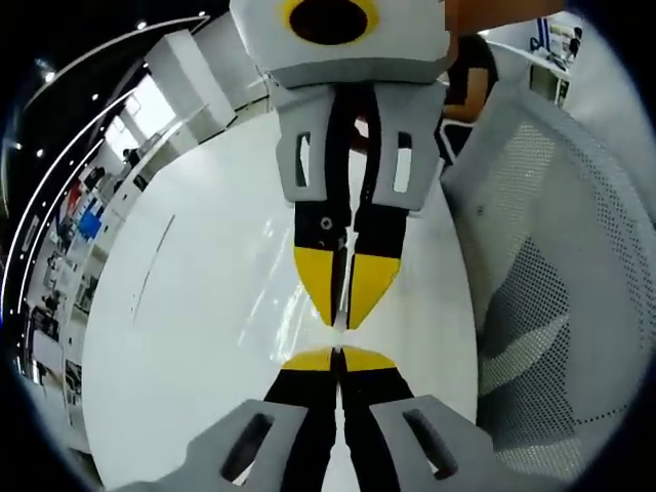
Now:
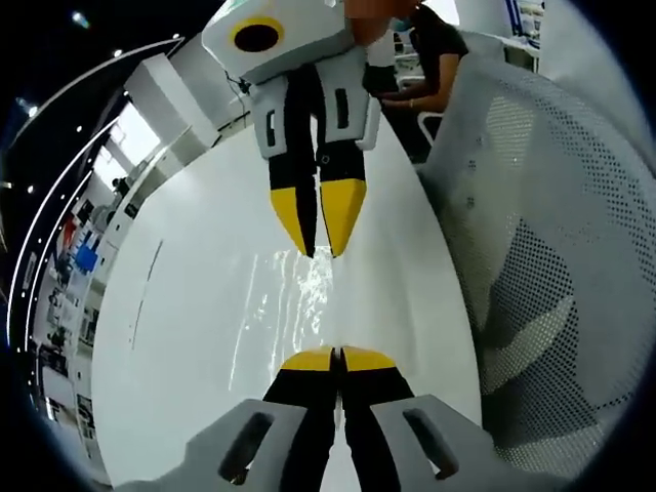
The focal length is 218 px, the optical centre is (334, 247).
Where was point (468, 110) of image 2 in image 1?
[494, 129]
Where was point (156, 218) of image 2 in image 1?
[167, 193]
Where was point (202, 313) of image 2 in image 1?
[212, 292]
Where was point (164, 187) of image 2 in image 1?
[176, 163]
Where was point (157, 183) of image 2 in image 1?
[169, 158]
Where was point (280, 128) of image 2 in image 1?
moved
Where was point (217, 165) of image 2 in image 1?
[236, 147]
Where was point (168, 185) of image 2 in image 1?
[181, 161]
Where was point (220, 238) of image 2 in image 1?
[236, 219]
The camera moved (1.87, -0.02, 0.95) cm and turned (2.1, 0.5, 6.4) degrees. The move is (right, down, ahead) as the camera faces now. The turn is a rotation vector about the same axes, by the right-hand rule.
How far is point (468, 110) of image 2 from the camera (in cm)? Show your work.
Same point in image 1: (494, 129)
Lens distortion: too large to triangulate
Depth by eye ≈ 14.6 cm
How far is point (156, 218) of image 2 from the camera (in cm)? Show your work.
Same point in image 1: (167, 193)
Lens distortion: too large to triangulate
Depth by eye ≈ 56.6 cm
